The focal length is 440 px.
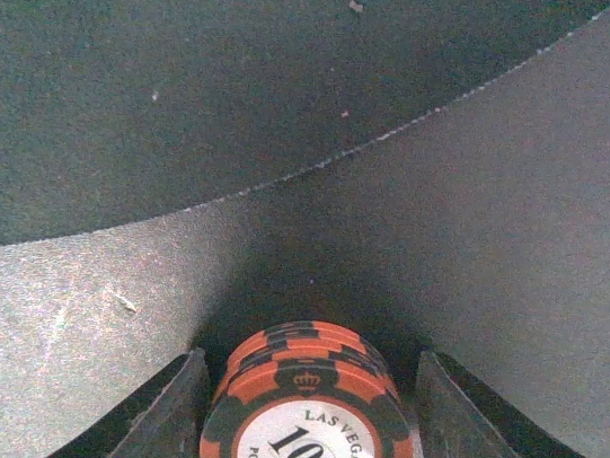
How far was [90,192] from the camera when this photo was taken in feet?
0.269

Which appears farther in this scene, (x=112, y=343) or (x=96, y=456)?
(x=112, y=343)

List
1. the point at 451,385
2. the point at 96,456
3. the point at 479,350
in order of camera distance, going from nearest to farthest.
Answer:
the point at 96,456
the point at 451,385
the point at 479,350

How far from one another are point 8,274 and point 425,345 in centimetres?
8.8

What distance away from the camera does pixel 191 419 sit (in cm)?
8.3

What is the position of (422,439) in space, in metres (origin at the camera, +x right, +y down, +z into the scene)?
(0.025, 0.045, 0.095)

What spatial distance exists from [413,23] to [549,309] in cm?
6.5

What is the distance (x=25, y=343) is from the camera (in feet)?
0.306

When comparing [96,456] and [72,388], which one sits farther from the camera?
[72,388]

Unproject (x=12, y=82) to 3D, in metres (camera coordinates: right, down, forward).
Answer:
(-0.052, -0.026, 0.076)

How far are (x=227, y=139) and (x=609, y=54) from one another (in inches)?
2.78

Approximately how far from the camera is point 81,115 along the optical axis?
3.08 inches

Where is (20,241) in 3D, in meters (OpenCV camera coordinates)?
(-0.055, 0.002, 0.084)

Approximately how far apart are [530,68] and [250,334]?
0.075 meters

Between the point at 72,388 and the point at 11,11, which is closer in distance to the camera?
the point at 11,11

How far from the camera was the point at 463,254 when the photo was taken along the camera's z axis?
0.293 feet

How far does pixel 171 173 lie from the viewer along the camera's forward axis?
0.267 feet

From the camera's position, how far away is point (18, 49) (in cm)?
7.5

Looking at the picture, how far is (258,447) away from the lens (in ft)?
0.266

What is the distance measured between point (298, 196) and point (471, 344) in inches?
1.95

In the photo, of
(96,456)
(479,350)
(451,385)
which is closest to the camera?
(96,456)

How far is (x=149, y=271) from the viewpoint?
89mm
